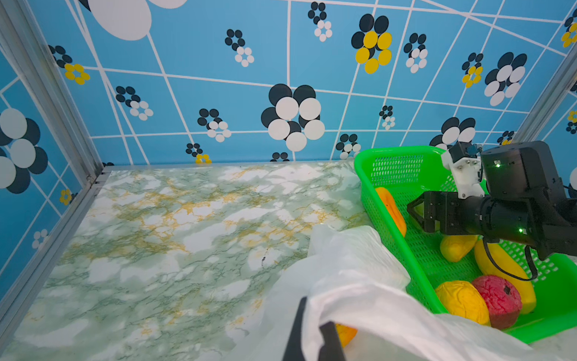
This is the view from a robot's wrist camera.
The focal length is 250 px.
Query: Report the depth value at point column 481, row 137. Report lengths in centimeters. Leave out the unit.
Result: 71.2
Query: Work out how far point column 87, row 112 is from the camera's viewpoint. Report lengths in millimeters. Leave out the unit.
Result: 552
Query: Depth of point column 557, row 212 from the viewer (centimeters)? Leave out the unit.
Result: 25.2
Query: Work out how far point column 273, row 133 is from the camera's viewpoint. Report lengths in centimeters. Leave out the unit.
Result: 63.0
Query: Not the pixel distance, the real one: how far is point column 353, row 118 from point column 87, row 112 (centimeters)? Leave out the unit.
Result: 59.1
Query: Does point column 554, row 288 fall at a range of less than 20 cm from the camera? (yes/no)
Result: no
